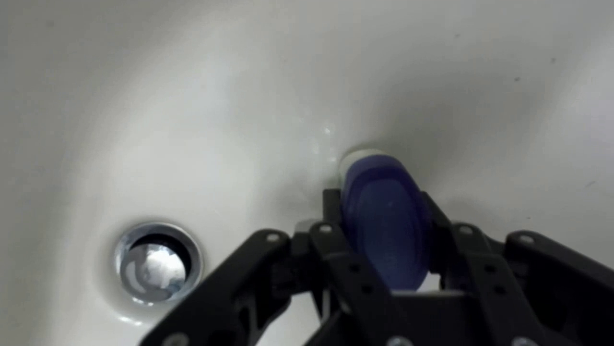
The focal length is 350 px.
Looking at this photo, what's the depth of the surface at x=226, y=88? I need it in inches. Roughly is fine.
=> Roughly 7in.
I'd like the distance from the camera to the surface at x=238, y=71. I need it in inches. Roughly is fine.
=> Roughly 6in.
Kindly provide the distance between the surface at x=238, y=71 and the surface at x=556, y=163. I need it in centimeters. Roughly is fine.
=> Roughly 16cm.
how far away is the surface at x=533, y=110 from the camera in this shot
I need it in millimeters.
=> Roughly 161mm.
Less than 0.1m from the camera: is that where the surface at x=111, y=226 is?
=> Nope.
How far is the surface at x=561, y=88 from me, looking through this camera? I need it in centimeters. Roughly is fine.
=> Roughly 15cm.
